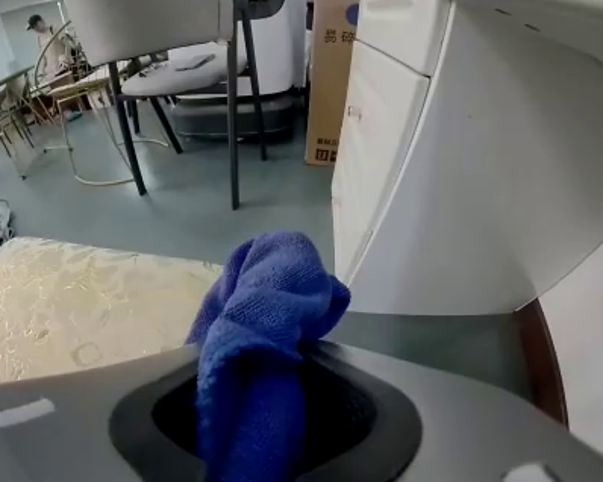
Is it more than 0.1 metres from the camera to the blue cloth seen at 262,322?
No.
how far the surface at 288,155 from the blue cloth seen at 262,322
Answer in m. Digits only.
1.028
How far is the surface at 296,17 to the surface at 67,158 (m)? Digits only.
1.694
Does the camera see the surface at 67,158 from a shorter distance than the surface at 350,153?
No.
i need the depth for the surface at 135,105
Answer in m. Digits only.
1.058
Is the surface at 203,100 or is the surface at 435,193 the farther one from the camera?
surface at 203,100
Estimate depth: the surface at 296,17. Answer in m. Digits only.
0.888
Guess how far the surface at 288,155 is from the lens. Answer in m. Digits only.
1.017
